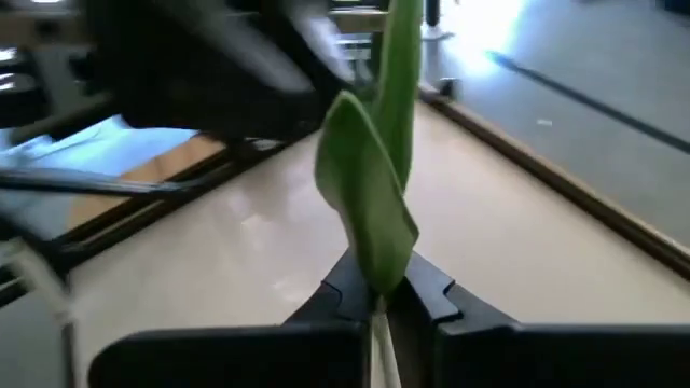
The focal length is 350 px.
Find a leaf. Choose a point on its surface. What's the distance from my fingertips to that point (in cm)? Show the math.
Where the fingertips would meet: pixel (385, 253), depth ~ 10.9 cm
Leaf: pixel (358, 184), depth ~ 7.5 cm
Ahead = object depth - fingertip depth = 7.5 - 10.9 = -3.4 cm
Right of the fingertips ~ -0.9 cm
Down from the fingertips ~ -2.1 cm
Distance = sqrt(ahead**2 + right**2 + down**2) = sqrt((-3.4)**2 + (-0.9)**2 + (-2.1)**2) = 4.1 cm
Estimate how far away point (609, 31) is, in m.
2.234
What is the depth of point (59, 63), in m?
0.118
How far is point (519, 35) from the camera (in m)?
2.383
